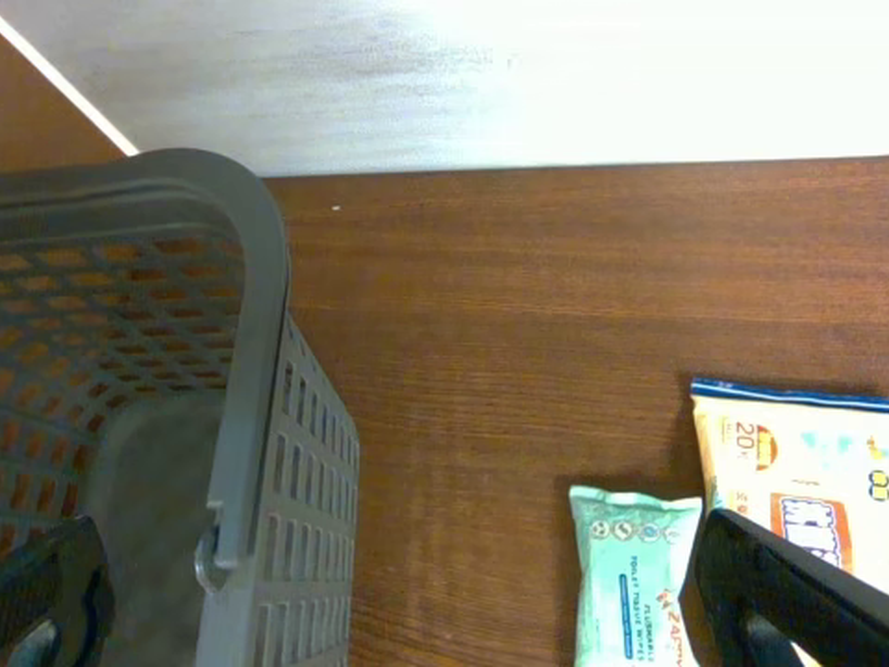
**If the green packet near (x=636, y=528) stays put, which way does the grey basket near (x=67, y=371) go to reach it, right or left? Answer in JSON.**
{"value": "right"}

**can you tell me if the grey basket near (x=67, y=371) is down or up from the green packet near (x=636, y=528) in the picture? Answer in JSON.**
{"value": "up"}

